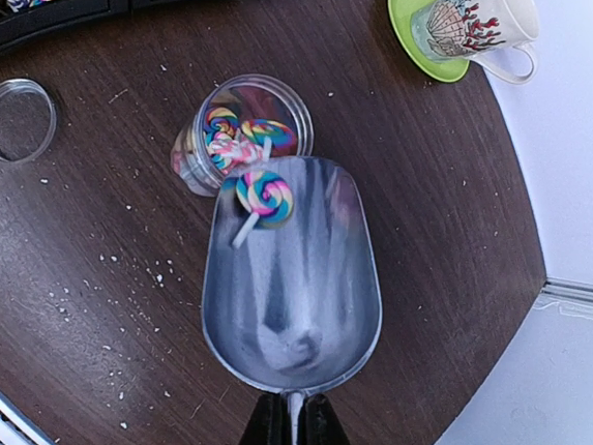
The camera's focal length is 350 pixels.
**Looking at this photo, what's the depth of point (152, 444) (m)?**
0.264 metres.

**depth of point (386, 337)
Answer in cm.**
37.9 centimetres.

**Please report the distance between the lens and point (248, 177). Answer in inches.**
5.4 inches.

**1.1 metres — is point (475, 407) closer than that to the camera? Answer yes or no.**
Yes.

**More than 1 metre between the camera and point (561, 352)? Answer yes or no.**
No.

